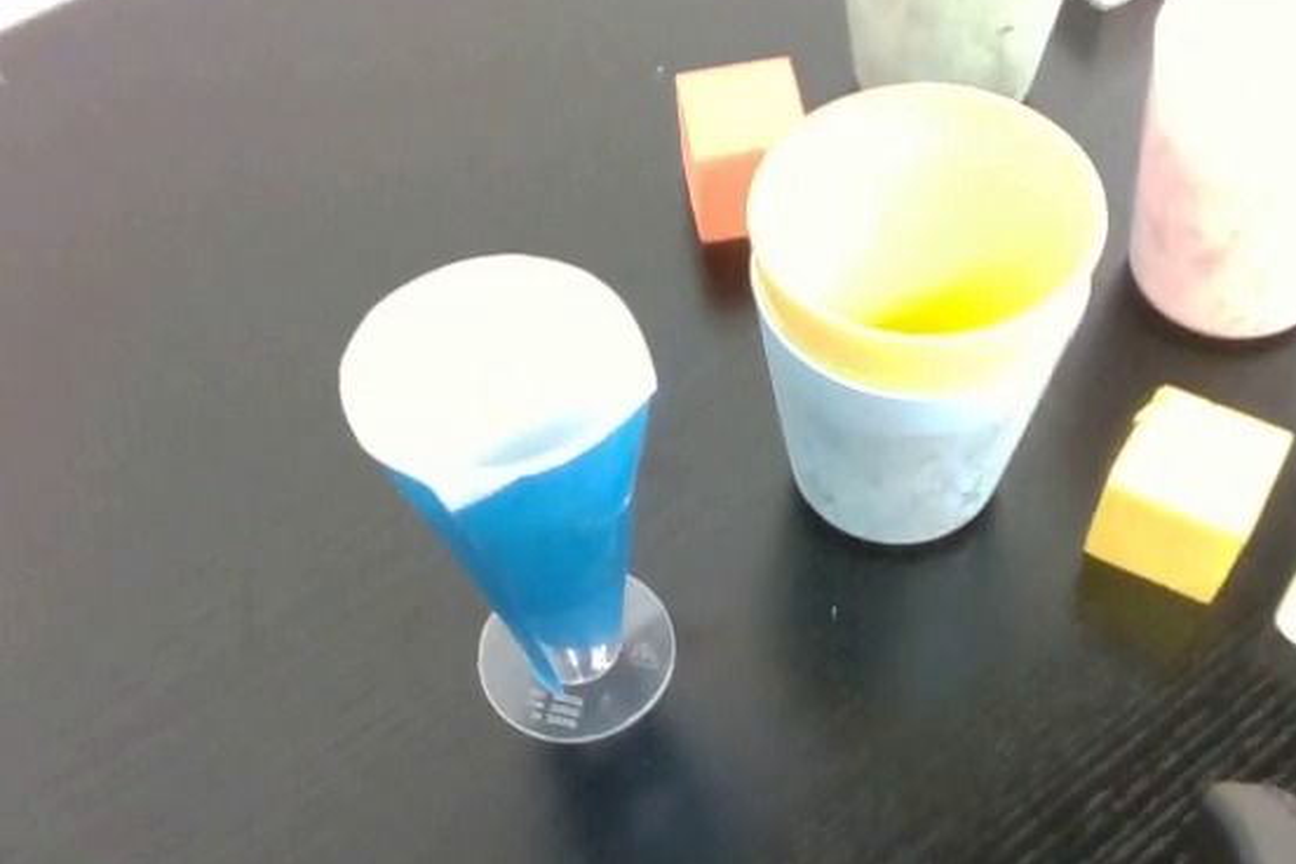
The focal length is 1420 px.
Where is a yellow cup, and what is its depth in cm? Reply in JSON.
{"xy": [926, 219], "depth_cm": 35.5}
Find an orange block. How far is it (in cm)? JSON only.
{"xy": [738, 106], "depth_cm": 43.2}
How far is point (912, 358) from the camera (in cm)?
30.1
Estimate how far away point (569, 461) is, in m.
0.258
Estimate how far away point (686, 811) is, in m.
0.355
